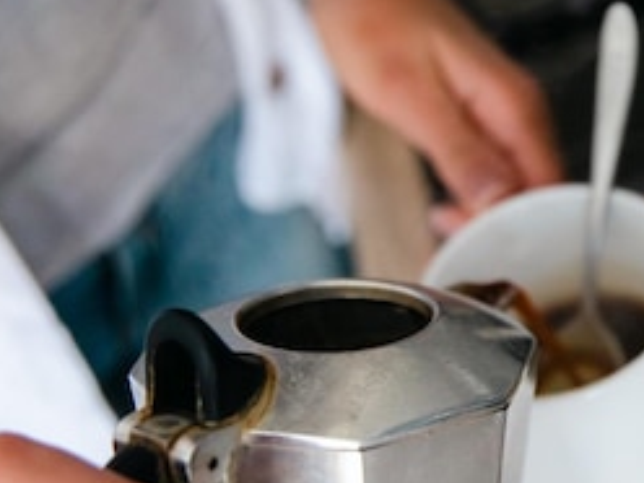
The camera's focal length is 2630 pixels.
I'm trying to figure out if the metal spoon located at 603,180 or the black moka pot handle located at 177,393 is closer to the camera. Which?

the black moka pot handle

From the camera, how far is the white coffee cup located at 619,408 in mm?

713mm.

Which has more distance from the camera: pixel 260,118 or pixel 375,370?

Probably pixel 260,118.

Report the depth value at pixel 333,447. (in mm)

Around 582mm.

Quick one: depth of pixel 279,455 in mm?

Pixel 279,455 sits about 584mm away.

